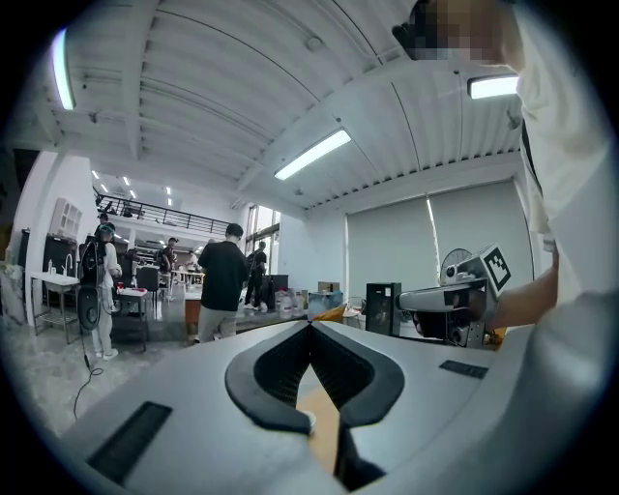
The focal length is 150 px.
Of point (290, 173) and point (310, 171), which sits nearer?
point (290, 173)

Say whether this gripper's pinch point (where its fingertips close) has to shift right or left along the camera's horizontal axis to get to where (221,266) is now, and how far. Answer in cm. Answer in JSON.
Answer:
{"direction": "left", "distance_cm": 81.6}

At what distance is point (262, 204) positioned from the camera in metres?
3.179

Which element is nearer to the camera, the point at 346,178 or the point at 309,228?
the point at 346,178

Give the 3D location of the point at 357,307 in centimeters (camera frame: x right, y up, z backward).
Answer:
(103.8, -139.9, -297.0)

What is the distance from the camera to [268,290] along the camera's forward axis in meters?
3.600

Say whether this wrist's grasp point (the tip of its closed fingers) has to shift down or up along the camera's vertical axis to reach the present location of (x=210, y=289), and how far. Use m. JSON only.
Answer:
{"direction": "down", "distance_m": 0.355}

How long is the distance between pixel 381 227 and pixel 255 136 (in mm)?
2816

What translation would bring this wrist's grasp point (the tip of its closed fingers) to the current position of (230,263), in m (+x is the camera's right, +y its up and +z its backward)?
(-0.749, -0.124, -1.144)

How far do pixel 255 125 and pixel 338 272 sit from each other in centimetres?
316.4

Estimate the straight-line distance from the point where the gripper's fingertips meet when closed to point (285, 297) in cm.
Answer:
346.2

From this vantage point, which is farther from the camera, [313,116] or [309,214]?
[309,214]

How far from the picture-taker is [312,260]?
12.874ft

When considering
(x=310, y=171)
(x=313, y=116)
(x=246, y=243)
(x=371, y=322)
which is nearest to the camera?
(x=313, y=116)

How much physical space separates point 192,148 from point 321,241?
3353 mm

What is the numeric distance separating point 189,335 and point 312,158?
314.3 centimetres

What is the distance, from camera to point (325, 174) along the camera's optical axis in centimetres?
258.2

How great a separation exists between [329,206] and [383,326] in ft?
9.602

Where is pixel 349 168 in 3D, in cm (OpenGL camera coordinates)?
(70.4, 135.6, -238.0)

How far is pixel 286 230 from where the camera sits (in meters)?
4.895

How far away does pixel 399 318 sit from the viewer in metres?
1.869

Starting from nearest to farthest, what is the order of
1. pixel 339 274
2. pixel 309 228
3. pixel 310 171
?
1. pixel 310 171
2. pixel 339 274
3. pixel 309 228

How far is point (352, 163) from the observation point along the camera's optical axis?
2.238 m

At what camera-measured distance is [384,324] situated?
1695 mm

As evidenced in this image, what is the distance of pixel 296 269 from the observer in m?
4.317

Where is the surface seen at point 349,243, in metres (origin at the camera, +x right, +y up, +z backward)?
(0.937, 0.033, -3.384)

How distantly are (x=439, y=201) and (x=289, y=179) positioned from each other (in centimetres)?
293.9
